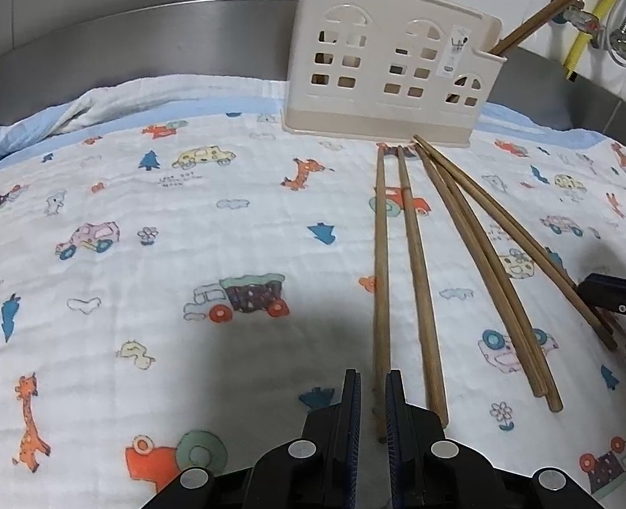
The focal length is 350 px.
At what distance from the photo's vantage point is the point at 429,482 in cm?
6.5

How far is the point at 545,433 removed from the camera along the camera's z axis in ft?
0.426

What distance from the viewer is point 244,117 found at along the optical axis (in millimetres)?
315

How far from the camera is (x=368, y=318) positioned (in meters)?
0.173

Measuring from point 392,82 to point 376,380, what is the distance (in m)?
0.240

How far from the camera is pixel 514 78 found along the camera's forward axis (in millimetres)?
402

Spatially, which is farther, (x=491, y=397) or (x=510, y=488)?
(x=491, y=397)

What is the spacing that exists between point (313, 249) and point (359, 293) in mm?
39

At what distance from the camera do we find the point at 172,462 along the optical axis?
4.54 inches

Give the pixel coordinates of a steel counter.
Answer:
(113, 38)

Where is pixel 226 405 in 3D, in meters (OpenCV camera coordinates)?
(-0.038, 0.062, 0.136)

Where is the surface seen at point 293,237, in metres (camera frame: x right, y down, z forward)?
(-0.011, -0.010, 0.208)

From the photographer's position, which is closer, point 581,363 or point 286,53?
point 581,363

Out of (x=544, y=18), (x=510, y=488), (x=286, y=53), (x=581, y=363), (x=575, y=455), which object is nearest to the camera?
(x=510, y=488)

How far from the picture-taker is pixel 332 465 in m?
0.073

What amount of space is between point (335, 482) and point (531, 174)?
364mm

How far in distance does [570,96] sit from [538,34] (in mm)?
135

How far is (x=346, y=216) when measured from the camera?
0.742 feet
